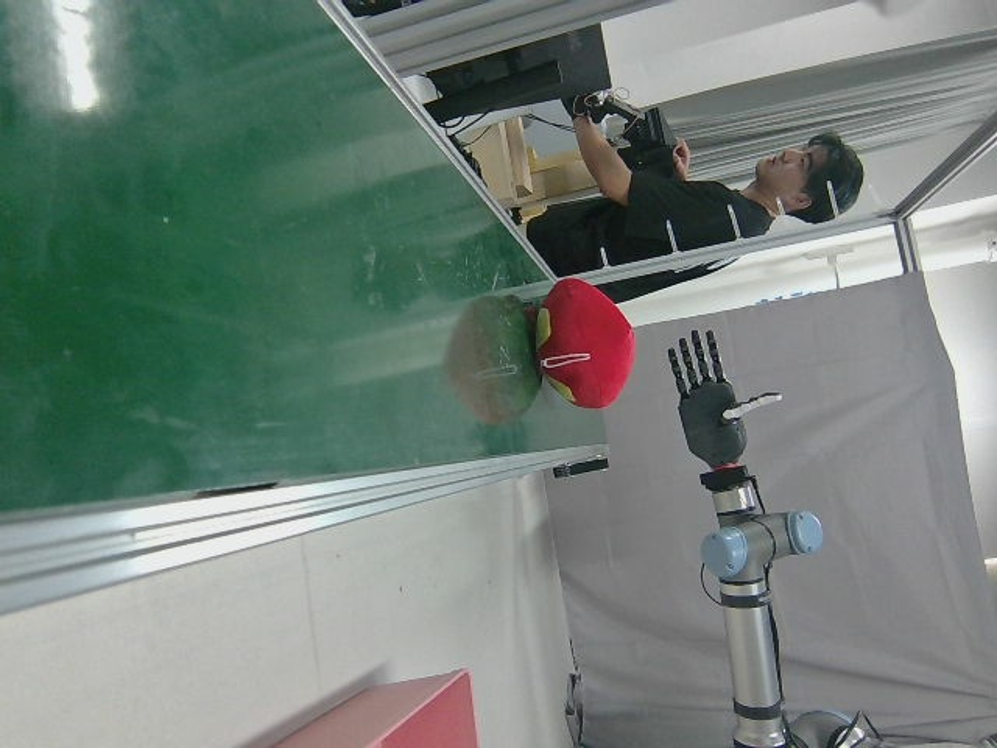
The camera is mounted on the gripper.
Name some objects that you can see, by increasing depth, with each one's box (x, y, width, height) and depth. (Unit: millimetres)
pink box: [277, 670, 201, 78], 718 mm
black monitor: [425, 25, 186, 98], 1325 mm

